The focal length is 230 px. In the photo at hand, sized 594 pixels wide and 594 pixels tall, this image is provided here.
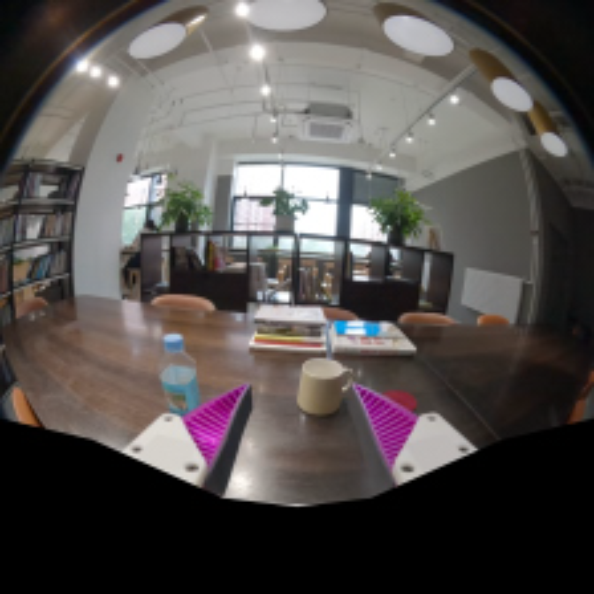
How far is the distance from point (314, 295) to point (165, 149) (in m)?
6.475

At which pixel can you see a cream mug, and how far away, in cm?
(322, 388), 39.5 cm

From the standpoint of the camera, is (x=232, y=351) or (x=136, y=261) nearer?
(x=232, y=351)

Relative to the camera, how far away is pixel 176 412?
30.7 cm

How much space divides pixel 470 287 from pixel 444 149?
3.189 metres

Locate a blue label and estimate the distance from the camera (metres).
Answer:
(178, 377), 0.301 metres

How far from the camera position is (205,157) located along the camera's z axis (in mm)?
4988

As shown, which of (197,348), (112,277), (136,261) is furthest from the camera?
(136,261)

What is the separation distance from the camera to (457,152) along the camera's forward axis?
327.4cm

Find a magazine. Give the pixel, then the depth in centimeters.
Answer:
(369, 335), 78.2 centimeters

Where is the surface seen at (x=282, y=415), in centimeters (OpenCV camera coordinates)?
(-3.0, 22.8, 40.5)

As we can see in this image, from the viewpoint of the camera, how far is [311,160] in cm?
555.8

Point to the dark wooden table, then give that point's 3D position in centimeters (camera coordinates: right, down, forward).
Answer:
[107,359], at (-54.9, 18.2, 47.4)

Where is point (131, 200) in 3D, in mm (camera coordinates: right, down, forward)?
(-5326, -3073, 5466)

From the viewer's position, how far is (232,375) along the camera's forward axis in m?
0.534

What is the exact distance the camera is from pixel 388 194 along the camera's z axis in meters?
5.942

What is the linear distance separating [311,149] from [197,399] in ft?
20.681

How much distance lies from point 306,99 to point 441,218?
383.3 cm

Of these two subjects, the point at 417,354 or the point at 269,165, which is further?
the point at 269,165

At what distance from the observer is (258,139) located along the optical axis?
5133 millimetres

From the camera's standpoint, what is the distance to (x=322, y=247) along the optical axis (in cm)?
608.6
